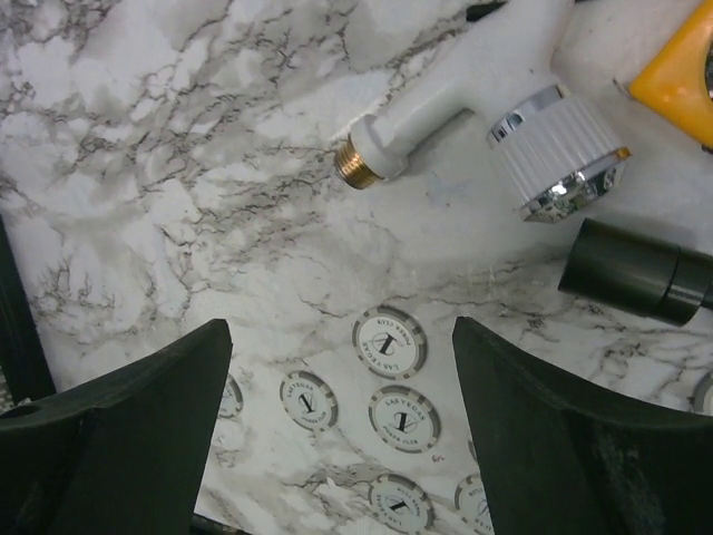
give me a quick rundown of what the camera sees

Two dark gripper fingers reach in from the bottom over a marble-patterned surface with several pale poker chips on it. Near the top is a white plastic fitting with a brass threaded end and a ribbed knob. A black cylindrical object and part of a yellow-orange item are on the right.

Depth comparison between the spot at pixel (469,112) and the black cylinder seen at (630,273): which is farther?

the spot at pixel (469,112)

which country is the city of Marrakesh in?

Marrakesh is in Morocco.

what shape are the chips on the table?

Flat round discs

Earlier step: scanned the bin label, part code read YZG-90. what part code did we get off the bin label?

The bin label's part code was YZG-90.

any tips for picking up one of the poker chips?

Grip it by opposite edges with the fingertips close to the table, since it lies flat and is thin.

